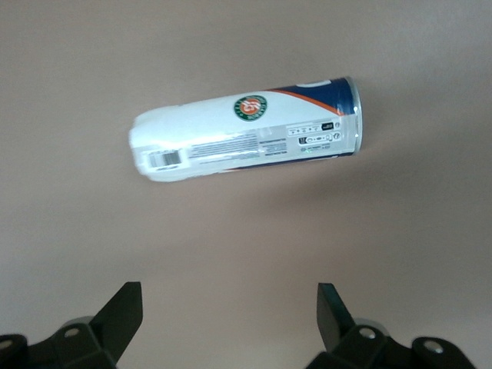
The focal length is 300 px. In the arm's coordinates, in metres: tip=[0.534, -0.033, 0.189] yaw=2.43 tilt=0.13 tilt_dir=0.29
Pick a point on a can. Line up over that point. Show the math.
Can: pixel (303, 122)
Spot straight below the gripper: (251, 207)
Gap right in the picture ≈ 0.051 m
Gap up in the picture ≈ 0.097 m
Picture right, in the arm's axes = (cos(yaw), sin(yaw)) = (cos(2.43), sin(2.43)) = (-0.757, 0.653)
Picture up, in the arm's axes = (-sin(yaw), cos(yaw)) = (-0.653, -0.757)
Move = gap right × picture right + gap up × picture up = 0.051 × (-0.757, 0.653) + 0.097 × (-0.653, -0.757) = (-0.102, -0.040) m
Target = tip + move = (0.534, -0.033) + (-0.102, -0.040) = (0.432, -0.073) m
Distance to move = √((-0.102)² + (-0.040)²) = 0.110 m
Lined up to begin with (within 0.02 m)? 0.110 ≥ 0.02, so no
